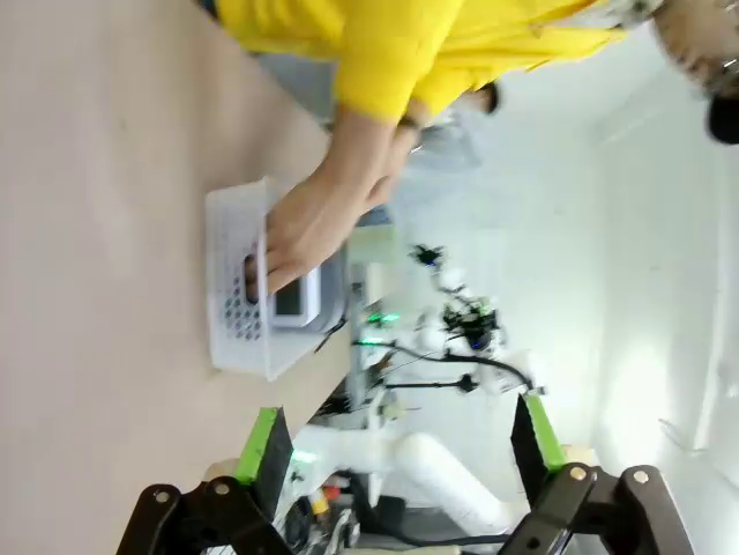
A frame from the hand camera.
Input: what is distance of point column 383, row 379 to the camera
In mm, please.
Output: Depth: 2668 mm.
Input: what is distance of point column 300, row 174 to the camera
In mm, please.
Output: Depth: 732 mm.
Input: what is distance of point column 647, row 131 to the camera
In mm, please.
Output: Depth: 2344 mm.
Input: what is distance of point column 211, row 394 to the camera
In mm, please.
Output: Depth: 435 mm.
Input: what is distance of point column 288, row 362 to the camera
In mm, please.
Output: Depth: 481 mm.
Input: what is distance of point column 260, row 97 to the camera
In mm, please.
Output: Depth: 543 mm.
